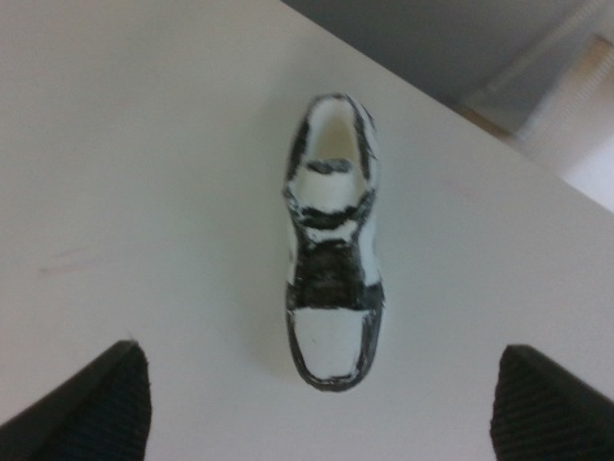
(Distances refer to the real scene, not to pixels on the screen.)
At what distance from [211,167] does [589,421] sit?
0.315 meters

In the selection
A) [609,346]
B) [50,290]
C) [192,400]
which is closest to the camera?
[609,346]

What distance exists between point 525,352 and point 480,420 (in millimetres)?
237

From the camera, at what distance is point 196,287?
0.364 metres

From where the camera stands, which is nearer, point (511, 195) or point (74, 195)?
point (511, 195)

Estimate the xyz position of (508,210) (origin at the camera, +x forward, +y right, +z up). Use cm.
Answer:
(34.3, 11.7, 1.1)

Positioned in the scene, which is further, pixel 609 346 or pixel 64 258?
pixel 64 258

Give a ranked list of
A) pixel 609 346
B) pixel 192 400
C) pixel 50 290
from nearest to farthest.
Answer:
1. pixel 609 346
2. pixel 192 400
3. pixel 50 290

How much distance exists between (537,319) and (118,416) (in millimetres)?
282

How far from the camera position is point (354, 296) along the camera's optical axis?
0.305 meters

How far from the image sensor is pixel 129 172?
1.259 feet

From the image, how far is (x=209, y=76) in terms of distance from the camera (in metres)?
0.387

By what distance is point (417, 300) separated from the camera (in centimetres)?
34.2

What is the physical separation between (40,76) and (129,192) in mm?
115

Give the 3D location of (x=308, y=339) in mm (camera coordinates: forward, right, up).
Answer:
(311, 1, -59)

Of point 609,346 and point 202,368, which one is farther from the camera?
point 202,368

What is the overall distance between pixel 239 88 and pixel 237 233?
97 mm

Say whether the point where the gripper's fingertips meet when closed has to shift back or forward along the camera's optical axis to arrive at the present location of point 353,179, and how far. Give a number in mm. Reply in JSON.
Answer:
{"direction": "forward", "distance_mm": 174}

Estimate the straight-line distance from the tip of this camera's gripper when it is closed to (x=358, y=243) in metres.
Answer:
0.184

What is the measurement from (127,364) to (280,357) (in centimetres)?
25.1

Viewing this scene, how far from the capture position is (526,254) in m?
0.337

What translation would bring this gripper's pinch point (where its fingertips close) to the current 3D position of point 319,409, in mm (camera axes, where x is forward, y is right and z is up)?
(222, 6, -72)

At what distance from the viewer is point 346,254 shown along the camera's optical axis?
0.984 ft

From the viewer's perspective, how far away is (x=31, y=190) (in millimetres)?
392

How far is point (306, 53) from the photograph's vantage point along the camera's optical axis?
0.379 meters

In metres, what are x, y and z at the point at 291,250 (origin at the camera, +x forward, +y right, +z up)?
(0.313, -0.009, -0.011)

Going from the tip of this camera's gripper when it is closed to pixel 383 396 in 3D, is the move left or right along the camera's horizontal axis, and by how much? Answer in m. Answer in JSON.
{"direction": "right", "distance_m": 0.042}
